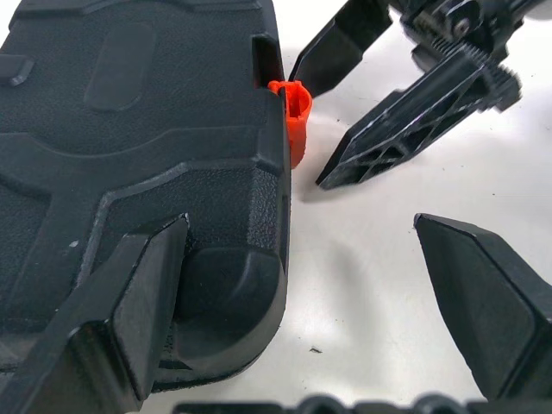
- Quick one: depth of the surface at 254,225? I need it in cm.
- About 10.2 cm.
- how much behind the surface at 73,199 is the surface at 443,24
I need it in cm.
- About 2.6 cm.
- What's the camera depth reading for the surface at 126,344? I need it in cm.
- About 6.2 cm.
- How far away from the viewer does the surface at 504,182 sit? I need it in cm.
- About 18.4 cm.
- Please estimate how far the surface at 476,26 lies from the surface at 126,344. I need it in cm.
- About 15.6 cm.
